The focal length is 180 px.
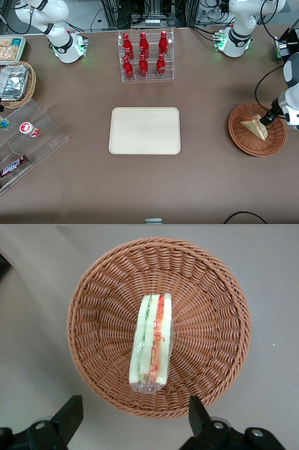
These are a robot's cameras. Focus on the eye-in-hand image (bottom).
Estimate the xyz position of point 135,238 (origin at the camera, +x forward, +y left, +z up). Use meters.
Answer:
(0.312, 0.027, 0.176)

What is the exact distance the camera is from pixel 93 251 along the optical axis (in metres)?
0.33

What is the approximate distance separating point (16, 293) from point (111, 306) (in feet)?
0.67

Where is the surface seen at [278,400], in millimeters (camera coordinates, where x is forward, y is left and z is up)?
(340, -243, -113)

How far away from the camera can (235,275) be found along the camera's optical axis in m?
0.30

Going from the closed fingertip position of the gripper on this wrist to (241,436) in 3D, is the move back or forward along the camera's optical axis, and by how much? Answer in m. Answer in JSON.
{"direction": "back", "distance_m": 0.063}

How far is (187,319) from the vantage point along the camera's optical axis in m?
0.31

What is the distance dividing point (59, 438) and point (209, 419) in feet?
0.28

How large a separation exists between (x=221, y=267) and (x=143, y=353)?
0.17m

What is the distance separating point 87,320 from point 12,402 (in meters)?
0.29

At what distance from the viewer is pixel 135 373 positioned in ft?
0.74

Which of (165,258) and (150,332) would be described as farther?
(165,258)

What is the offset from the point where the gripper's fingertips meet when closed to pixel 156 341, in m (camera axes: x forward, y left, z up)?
(0.080, -0.020, 0.052)

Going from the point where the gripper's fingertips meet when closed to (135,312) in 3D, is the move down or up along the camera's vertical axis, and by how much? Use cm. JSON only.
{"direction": "up", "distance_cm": 10.2}

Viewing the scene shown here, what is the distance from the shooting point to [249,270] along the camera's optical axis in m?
0.30

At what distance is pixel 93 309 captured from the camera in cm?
32.4

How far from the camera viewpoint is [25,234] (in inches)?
13.11

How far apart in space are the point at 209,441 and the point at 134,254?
267 mm

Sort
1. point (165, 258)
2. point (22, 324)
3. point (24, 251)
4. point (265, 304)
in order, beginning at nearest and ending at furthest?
point (165, 258), point (265, 304), point (24, 251), point (22, 324)

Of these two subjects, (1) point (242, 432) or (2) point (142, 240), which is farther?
(1) point (242, 432)

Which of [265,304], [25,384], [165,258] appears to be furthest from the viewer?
[25,384]

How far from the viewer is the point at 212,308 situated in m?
0.31

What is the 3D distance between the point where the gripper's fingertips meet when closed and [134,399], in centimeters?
17.8

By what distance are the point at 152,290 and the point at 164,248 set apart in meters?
0.07

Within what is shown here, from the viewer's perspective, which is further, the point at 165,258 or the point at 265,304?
the point at 265,304

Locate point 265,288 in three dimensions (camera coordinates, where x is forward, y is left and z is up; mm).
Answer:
(304, -194, 88)

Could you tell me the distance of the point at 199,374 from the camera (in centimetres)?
33.2
